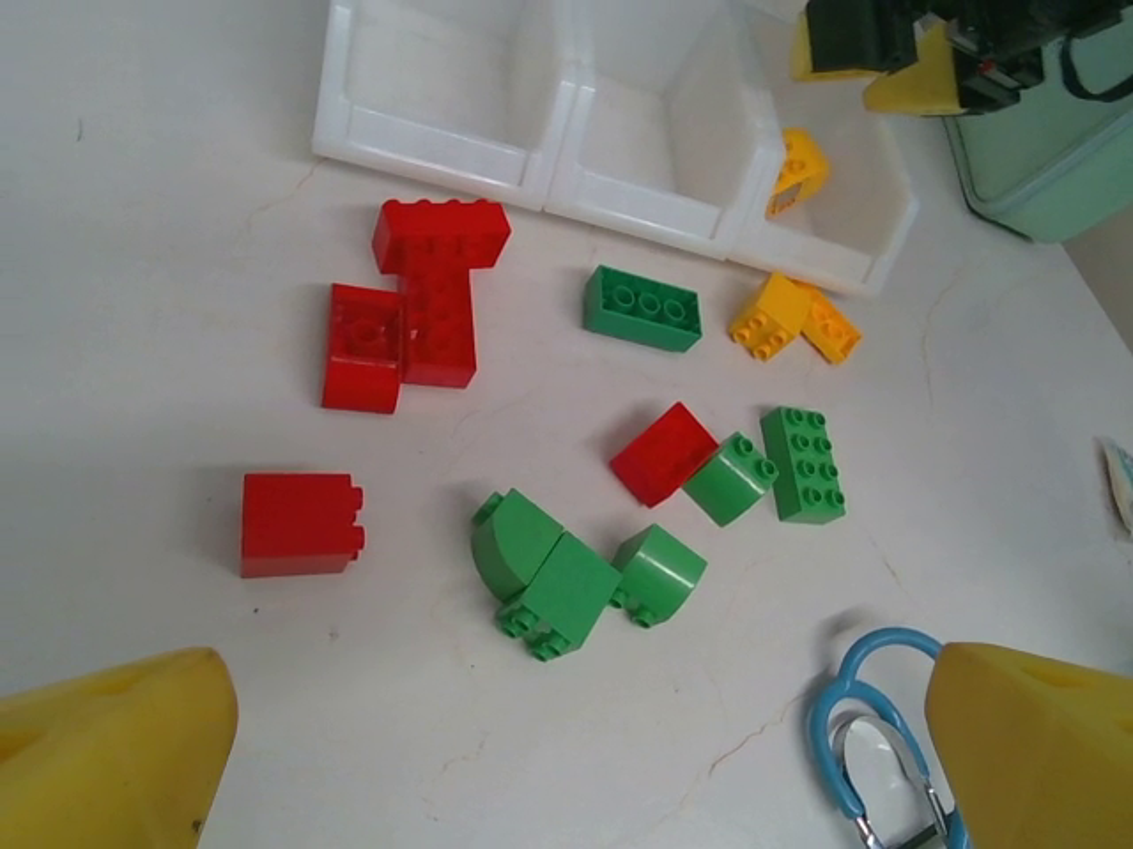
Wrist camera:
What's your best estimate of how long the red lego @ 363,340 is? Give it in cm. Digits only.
5.6
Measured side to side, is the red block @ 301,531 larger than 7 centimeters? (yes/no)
no
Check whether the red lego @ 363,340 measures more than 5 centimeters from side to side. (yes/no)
no
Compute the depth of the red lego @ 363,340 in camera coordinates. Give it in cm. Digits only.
30.8
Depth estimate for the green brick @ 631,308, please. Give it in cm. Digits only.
38.7
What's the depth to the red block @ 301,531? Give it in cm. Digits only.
25.3
